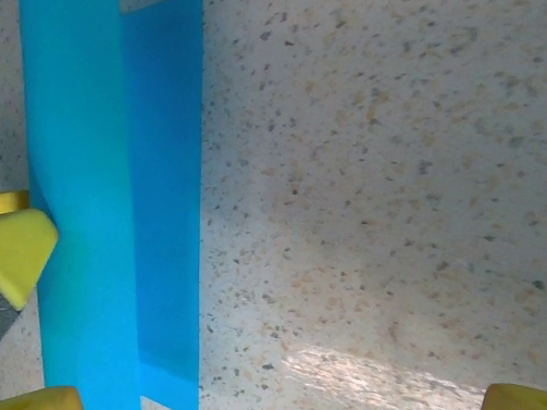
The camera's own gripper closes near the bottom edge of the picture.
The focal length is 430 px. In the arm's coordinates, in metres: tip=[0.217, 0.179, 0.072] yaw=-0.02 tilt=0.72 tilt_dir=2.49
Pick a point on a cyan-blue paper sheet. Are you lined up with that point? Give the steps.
Cyan-blue paper sheet: pixel (114, 89)
Where the gripper would land, going straight down: (388, 341)
Offset right in the image ≈ -0.082 m
Offset up in the image ≈ 0.087 m
Image right, in the arm's axes = (cos(yaw), sin(yaw)) = (cos(-0.02), sin(-0.02)) = (1.000, -0.020)
Image up, in the arm's axes = (-sin(yaw), cos(yaw)) = (0.020, 1.000)
Move = offset right × image right + offset up × image up = -0.082 × (1.000, -0.020) + 0.087 × (0.020, 1.000) = (-0.080, 0.089) m
Target = tip + move = (0.217, 0.179) + (-0.080, 0.089) = (0.137, 0.268) m
Distance to move = √((-0.080)² + 0.089²) = 0.120 m
Lined up (within 0.02 m)? 0.120 ≥ 0.02, so no
